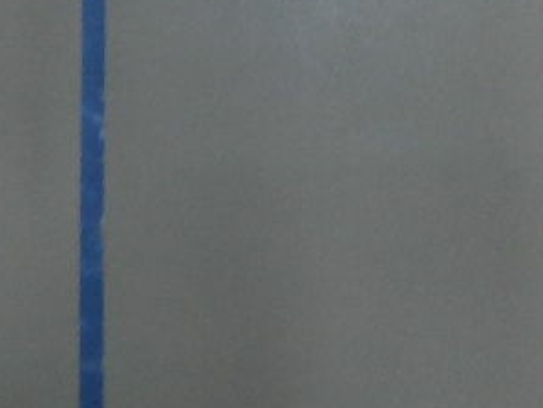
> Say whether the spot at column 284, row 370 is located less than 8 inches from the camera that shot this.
no
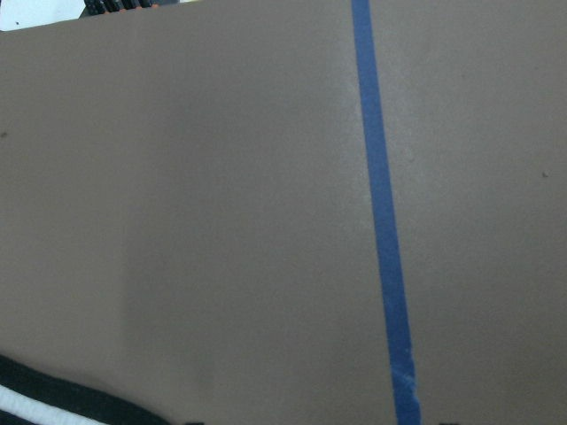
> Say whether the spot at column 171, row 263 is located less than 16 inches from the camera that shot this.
yes
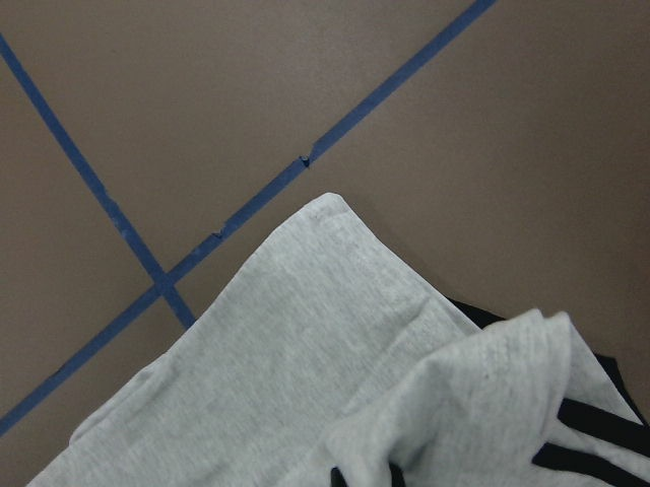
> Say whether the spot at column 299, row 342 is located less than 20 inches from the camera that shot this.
yes
